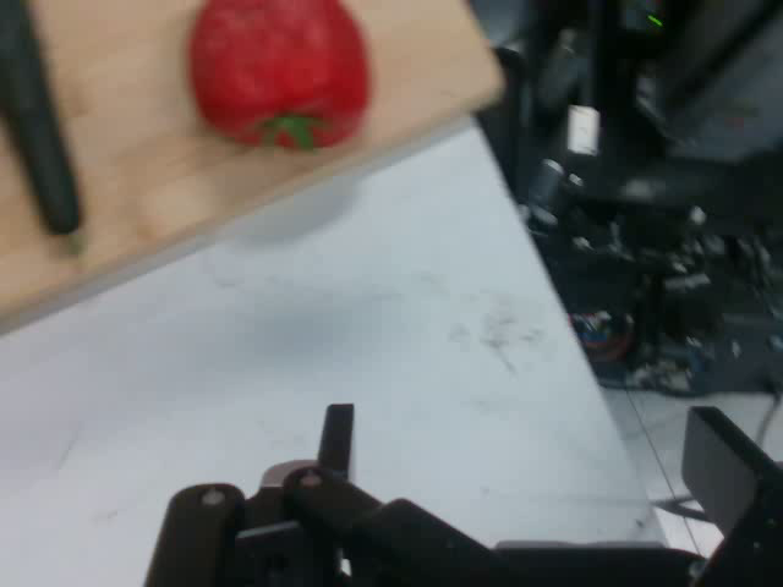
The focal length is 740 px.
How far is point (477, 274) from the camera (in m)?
0.36
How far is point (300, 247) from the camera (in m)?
0.36
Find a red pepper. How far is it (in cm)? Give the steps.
Location: (279, 69)
Edge pixels: (189, 75), (370, 75)
Size in the image = 370 − 189 = 181 px
Physical size ≈ 8.1 cm
Depth = focal length × physical size ÷ size in the image = 740 × 8.1 ÷ 181 = 33.1 cm
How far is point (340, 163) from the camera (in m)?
0.36
